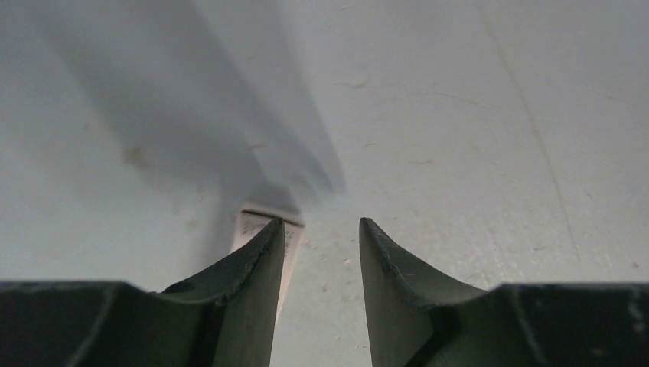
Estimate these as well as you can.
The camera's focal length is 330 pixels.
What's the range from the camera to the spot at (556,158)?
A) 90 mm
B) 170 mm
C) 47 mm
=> B
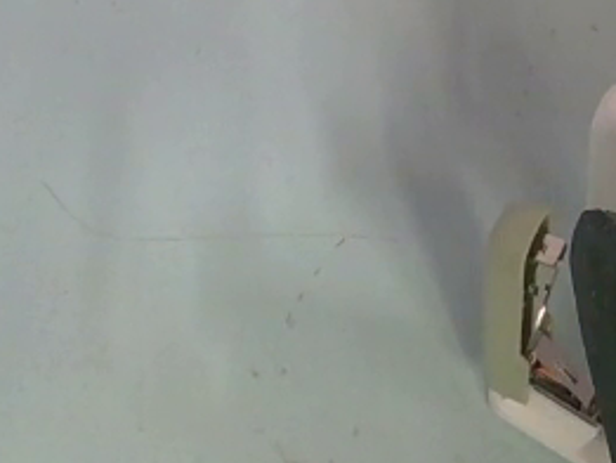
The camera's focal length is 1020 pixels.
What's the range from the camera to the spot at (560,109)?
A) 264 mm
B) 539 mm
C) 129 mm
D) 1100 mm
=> B
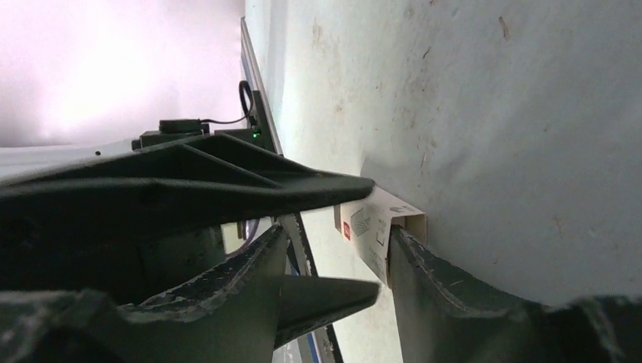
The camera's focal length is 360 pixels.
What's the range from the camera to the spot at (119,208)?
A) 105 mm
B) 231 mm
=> A
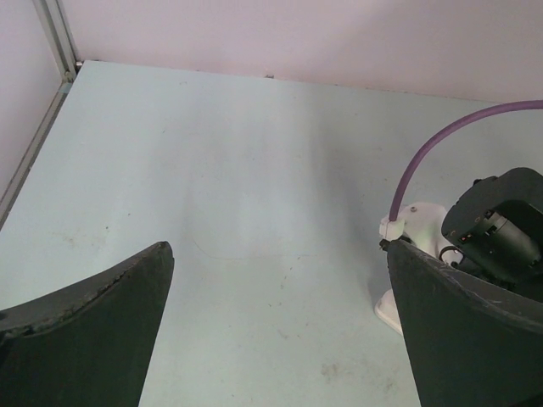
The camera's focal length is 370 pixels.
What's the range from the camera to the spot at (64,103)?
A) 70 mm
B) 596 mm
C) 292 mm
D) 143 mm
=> B
